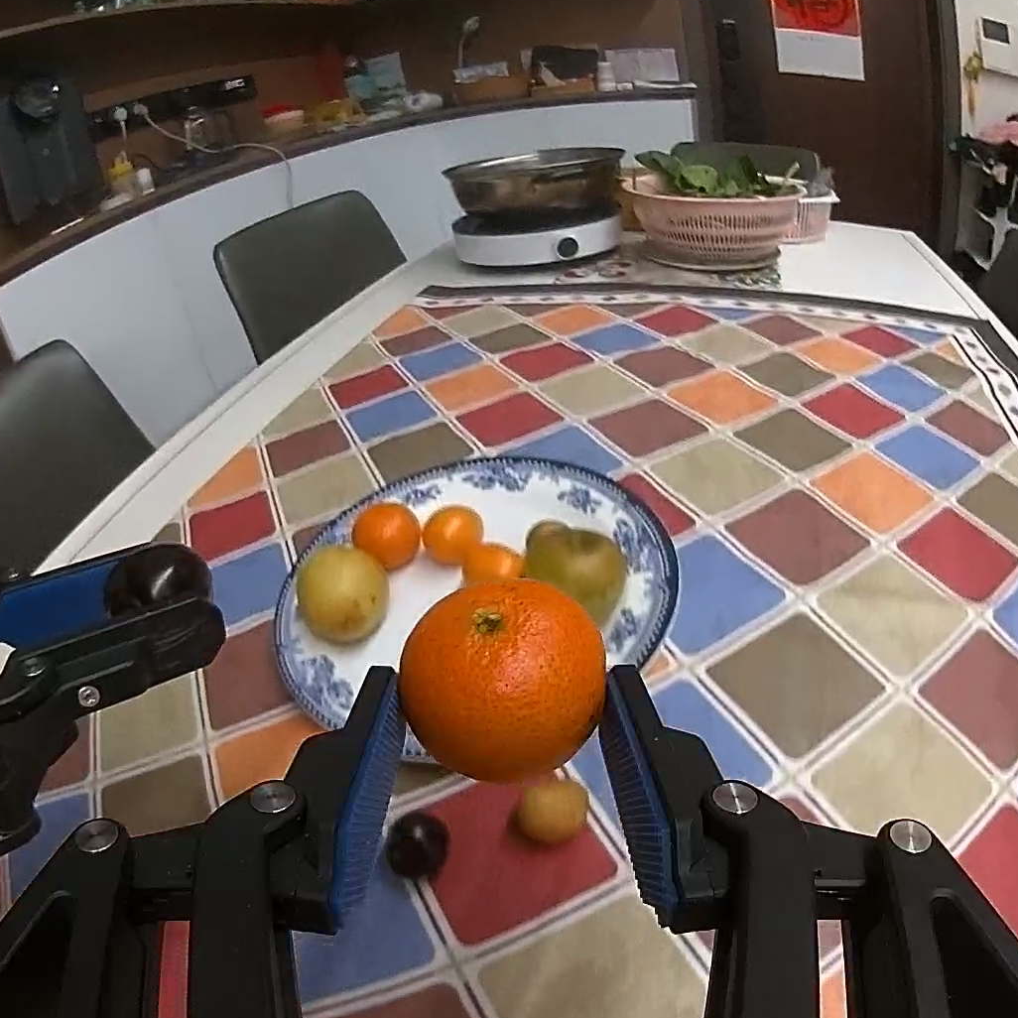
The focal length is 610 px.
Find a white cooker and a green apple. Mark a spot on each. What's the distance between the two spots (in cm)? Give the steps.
White cooker: at (537, 216), depth ≈ 74.6 cm
Green apple: at (576, 563), depth ≈ 27.5 cm
Offset across the image ≈ 42.3 cm
Depth offset = 74.6 − 27.5 = 47.1 cm
Distance = √(offset across the image² + depth offset²) = √(42.3² + 47.1²) = 63.3 cm
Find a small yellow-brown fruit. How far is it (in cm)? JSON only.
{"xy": [553, 811], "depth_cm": 20.7}
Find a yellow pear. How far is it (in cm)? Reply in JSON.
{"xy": [342, 597], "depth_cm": 28.9}
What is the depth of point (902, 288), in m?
0.626
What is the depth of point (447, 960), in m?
0.182
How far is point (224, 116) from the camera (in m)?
1.330
